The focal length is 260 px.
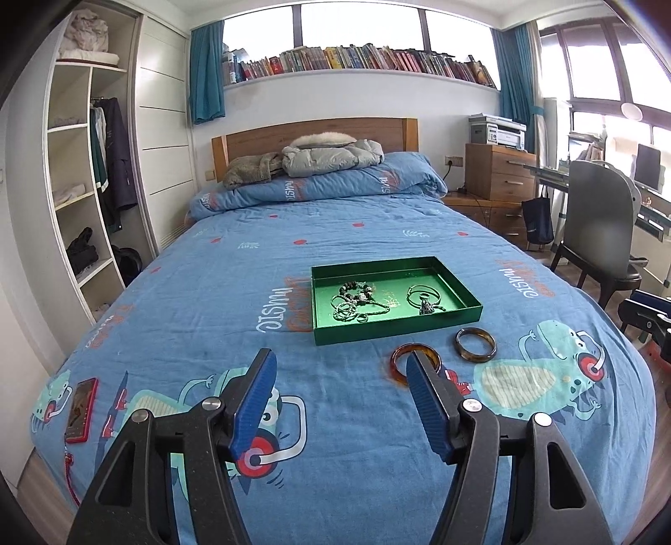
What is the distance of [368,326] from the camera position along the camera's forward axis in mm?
397

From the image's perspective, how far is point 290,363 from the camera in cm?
37.8

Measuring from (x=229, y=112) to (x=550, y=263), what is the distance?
2.81 meters

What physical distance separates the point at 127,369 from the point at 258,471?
0.35 m

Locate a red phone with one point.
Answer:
(82, 409)

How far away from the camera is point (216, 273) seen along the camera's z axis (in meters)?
0.67

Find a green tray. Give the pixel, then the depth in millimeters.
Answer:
(323, 333), 395 millimeters

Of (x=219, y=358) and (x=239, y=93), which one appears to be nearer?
(x=219, y=358)

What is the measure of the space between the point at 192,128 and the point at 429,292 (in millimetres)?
2141

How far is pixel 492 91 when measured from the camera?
1.47 metres

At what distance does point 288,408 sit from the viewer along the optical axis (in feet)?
1.03

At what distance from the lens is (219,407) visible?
0.227ft

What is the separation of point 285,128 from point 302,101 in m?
0.26

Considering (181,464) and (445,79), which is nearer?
(181,464)

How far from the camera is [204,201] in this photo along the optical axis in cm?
132.1

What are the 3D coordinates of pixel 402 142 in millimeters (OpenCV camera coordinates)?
(461, -1074, 1692)

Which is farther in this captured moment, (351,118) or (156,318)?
(351,118)

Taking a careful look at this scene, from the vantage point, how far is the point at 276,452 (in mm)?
257

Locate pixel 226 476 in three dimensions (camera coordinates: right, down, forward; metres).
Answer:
(-0.028, 0.047, 0.046)
